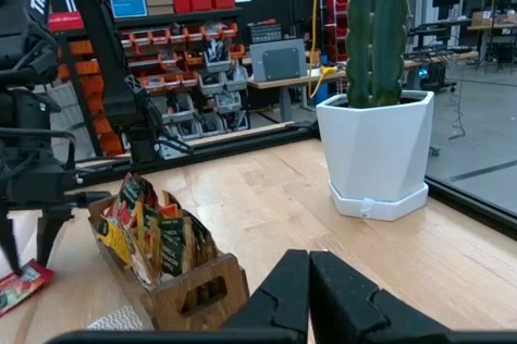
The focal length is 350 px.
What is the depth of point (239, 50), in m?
2.260
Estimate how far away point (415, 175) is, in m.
0.436
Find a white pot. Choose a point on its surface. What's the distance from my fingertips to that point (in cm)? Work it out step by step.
Where the fingertips would meet: at (307, 259), depth ≈ 10.9 cm
White pot: at (376, 139), depth ≈ 40.1 cm
Ahead = object depth − fingertip depth = 40.1 − 10.9 = 29.2 cm
Right of the fingertips ≈ 10.7 cm
Down from the fingertips ≈ -8.6 cm
Straight-line distance = √(ahead² + right² + down²) = √(29.2² + 10.7² + (-8.6)²) = 32.3 cm
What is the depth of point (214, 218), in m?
0.497
